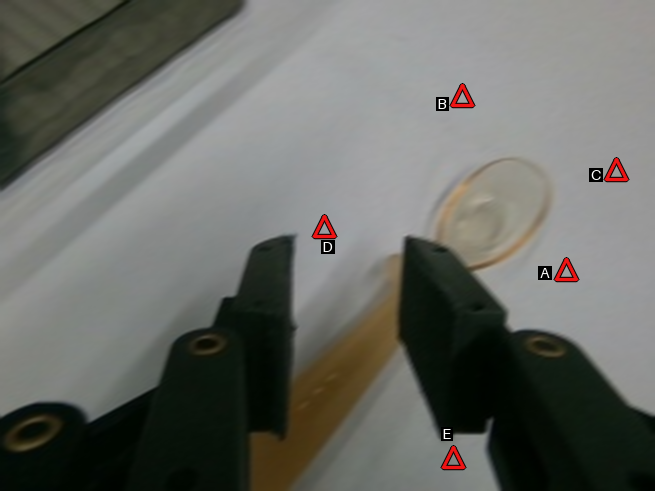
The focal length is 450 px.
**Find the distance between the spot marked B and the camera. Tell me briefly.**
Roughly 182 mm from the viewpoint.

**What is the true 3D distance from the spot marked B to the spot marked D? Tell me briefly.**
Roughly 84 mm.

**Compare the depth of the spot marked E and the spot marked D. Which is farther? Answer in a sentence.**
My answer is the spot marked D.

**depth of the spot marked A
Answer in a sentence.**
The camera is 154 mm from the spot marked A.

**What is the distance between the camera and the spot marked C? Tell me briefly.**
Roughly 175 mm from the viewpoint.

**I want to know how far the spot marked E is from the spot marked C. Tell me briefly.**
approx 127 mm

